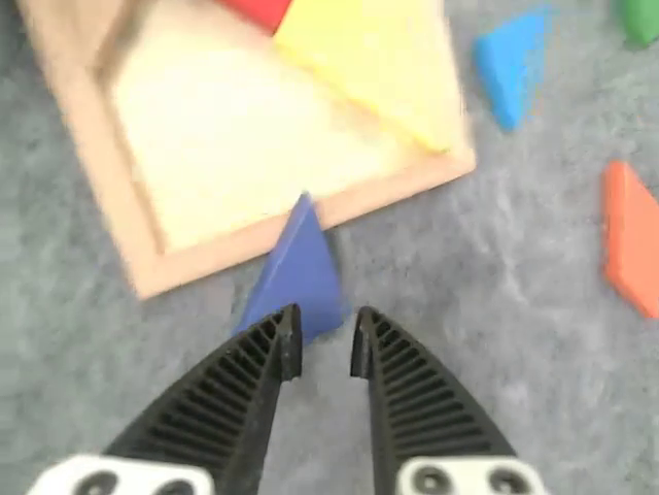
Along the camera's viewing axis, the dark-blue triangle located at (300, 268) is 14.6 cm out.
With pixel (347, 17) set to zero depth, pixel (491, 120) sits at 3.1 cm.
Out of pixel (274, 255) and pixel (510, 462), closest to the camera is pixel (510, 462).
